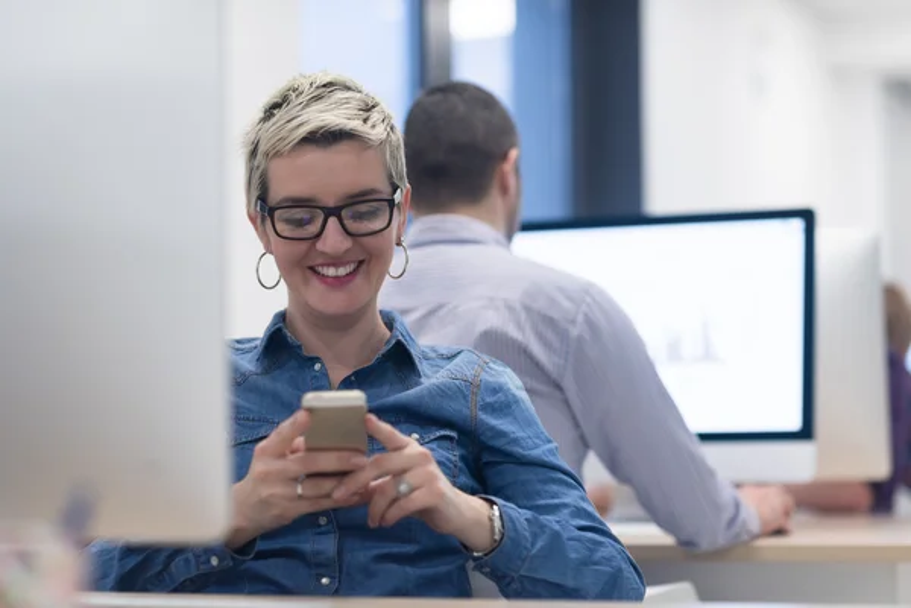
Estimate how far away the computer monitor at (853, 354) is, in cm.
280.3
